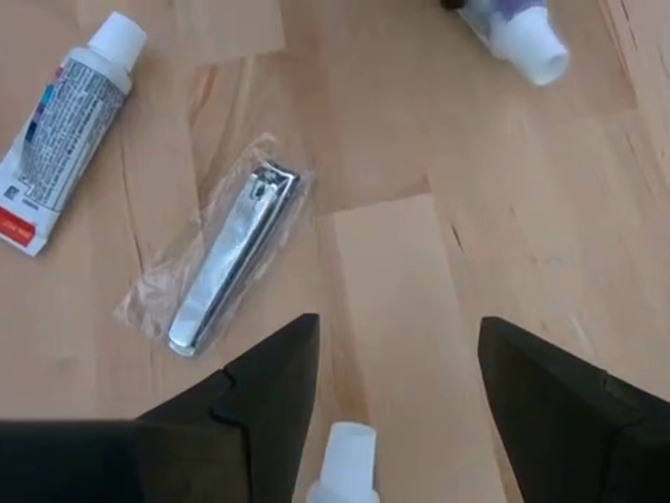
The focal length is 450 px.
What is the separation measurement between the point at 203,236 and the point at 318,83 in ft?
0.265

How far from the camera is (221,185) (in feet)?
0.618

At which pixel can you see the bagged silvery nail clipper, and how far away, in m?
(224, 259), 0.173 m

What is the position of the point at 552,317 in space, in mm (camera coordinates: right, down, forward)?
(80, 24, 161)

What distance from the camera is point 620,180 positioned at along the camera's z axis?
17.1 cm

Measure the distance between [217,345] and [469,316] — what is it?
9.5 cm

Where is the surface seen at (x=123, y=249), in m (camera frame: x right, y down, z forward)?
(-0.084, -0.001, 0.186)

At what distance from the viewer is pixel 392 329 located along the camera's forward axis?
0.547ft

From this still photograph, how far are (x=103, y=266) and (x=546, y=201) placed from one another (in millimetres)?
176

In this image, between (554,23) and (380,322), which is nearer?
(380,322)

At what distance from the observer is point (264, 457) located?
68mm

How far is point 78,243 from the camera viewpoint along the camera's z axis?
189 mm

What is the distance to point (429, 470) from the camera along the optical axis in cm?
15.4

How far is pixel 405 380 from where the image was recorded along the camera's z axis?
0.162 m

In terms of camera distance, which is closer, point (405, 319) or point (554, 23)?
point (405, 319)

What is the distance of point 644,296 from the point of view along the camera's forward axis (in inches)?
6.28
